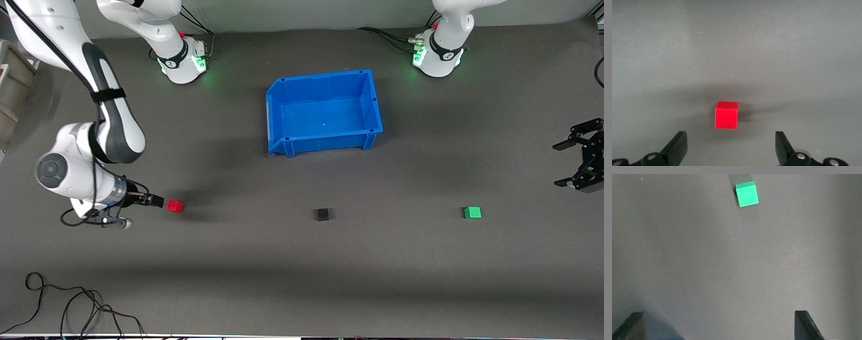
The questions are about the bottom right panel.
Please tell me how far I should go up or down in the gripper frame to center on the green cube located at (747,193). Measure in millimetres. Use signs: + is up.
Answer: 104
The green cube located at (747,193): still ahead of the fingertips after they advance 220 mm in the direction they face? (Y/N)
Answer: Y
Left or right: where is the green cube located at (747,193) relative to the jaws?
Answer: right
